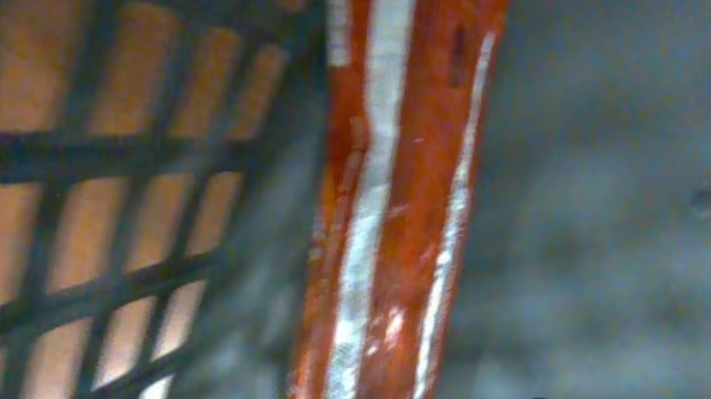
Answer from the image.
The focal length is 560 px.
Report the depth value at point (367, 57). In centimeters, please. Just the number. 15.0
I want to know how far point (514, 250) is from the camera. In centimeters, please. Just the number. 16.4
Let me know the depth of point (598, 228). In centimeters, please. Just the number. 15.7
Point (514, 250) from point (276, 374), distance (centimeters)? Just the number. 8.8
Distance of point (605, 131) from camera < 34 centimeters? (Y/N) Y
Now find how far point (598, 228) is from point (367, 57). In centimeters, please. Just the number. 8.0
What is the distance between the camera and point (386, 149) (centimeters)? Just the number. 15.0
